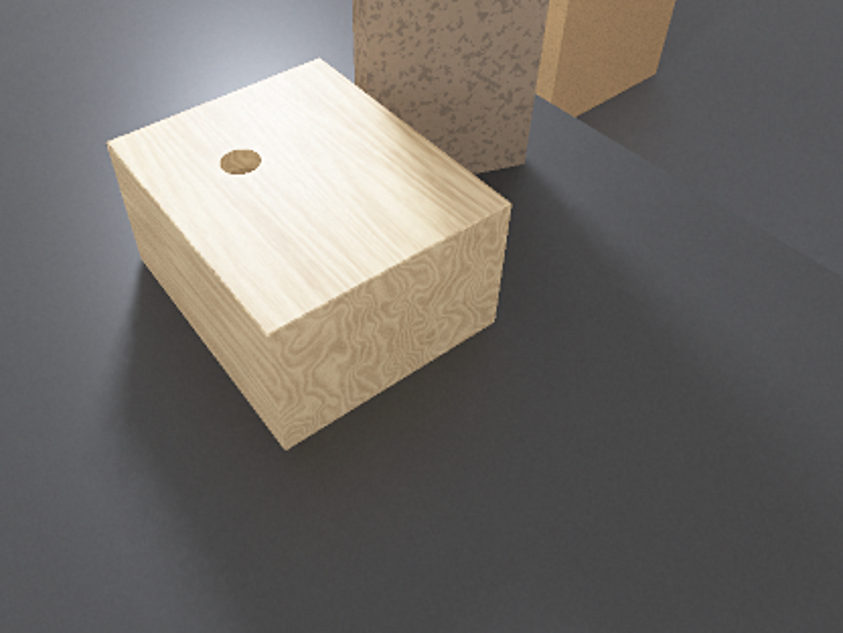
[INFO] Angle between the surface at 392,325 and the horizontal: 90 deg
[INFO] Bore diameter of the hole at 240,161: 15 mm
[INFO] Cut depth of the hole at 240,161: 9 mm
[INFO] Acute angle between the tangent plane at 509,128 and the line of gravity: 0 deg
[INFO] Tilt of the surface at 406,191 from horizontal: 0 deg
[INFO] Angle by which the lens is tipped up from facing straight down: 41 deg
